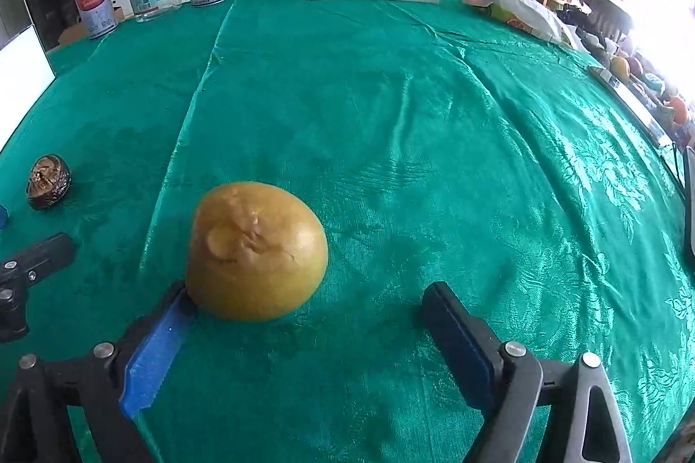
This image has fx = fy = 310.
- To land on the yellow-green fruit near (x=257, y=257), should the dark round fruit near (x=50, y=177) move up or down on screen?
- down
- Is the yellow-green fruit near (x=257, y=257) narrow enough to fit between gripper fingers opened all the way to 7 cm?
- yep
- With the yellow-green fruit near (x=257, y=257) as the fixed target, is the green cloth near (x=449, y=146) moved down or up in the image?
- down
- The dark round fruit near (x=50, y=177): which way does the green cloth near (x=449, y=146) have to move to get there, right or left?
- left
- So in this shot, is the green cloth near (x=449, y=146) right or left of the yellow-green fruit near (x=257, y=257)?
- right
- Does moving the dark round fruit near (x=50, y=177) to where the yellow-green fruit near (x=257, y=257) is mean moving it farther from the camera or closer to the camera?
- closer
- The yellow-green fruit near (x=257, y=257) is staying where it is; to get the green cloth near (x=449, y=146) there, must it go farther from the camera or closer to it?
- closer
